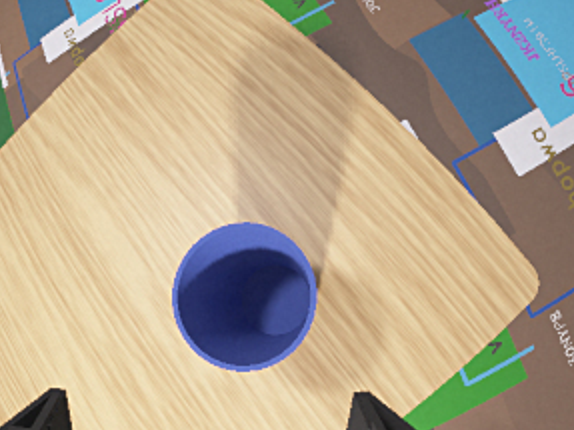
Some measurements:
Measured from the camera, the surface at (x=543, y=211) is 30.3 cm away.
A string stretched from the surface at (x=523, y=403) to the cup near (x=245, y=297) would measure 20.2 cm.
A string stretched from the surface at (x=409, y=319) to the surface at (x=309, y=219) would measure 9.4 cm.
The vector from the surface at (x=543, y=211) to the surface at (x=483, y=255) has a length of 5.3 cm.
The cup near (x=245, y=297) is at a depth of 32.4 cm.
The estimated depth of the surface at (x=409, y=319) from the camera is 30.6 cm.
